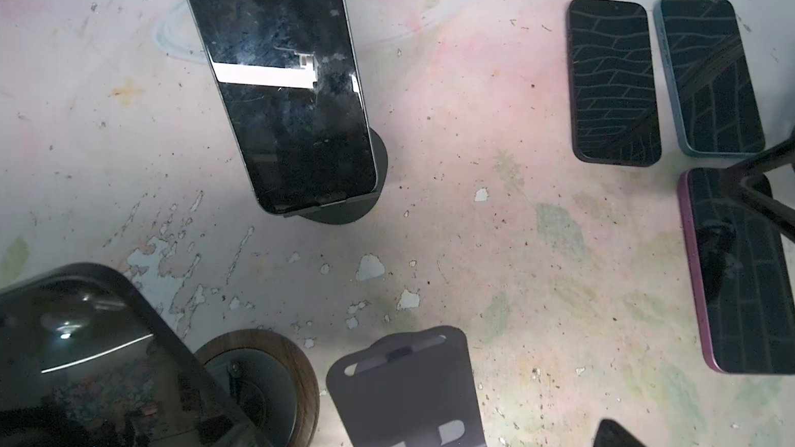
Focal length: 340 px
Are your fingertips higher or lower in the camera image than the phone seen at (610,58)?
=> In the camera image, the fingertips appear lower than the phone seen at (610,58).
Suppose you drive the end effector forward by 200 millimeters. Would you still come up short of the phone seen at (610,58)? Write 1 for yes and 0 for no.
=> 1
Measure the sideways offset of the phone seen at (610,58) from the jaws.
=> 6.7 inches right, roughly.
